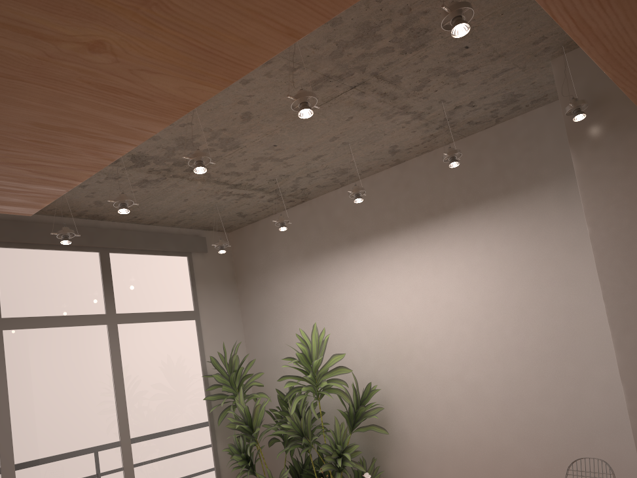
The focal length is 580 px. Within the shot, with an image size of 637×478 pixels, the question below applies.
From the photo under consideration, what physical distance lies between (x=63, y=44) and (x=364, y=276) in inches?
166

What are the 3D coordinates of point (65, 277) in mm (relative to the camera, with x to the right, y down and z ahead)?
(-2249, 340, 5102)

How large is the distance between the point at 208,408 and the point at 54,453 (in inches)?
64.5

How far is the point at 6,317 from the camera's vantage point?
15.2 ft

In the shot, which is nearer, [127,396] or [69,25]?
[69,25]

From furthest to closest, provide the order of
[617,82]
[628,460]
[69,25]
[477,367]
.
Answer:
[477,367] → [628,460] → [617,82] → [69,25]

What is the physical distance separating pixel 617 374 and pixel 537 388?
0.58 metres

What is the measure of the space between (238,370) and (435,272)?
213 cm

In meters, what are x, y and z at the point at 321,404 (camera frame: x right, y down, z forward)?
(0.03, 1.67, 5.72)

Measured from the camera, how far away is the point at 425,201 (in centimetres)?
512

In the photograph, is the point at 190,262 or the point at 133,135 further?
the point at 190,262

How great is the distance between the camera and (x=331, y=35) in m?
3.11

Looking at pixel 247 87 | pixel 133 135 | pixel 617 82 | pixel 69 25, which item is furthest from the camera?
pixel 247 87

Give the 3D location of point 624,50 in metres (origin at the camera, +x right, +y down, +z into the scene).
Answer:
(1.24, -0.76, 2.44)

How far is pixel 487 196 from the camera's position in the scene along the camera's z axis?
476 centimetres

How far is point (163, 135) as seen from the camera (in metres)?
3.94

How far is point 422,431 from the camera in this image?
4971mm

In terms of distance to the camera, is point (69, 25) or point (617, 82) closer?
point (69, 25)

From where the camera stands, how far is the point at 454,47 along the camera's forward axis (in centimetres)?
344

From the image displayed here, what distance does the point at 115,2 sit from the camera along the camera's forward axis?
1.37 meters

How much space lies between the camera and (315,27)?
5.25ft

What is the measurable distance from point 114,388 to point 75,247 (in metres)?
1.33

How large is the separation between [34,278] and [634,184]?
4550mm
